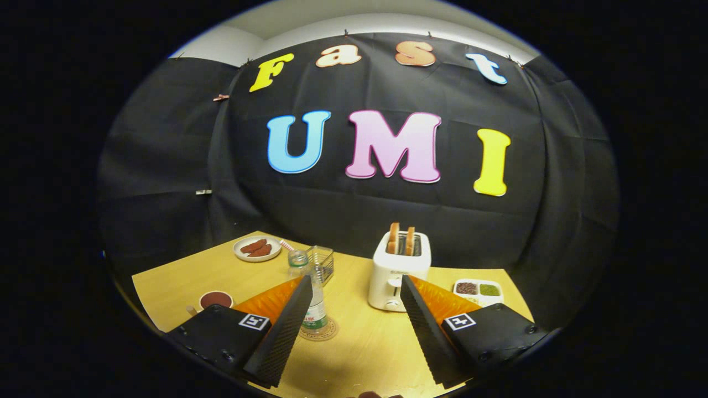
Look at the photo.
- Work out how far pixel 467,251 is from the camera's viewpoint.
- The depth is 23.5 inches.
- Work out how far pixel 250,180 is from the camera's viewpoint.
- The depth is 33.7 inches.
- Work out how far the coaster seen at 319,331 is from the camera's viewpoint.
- The depth is 10.1 inches.
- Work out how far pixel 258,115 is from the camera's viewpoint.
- The depth is 30.2 inches.
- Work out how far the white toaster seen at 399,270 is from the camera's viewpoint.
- The depth is 12.4 inches.
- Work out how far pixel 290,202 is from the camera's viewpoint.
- The depth is 31.0 inches.
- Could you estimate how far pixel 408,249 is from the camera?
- Looks like 14.7 inches.
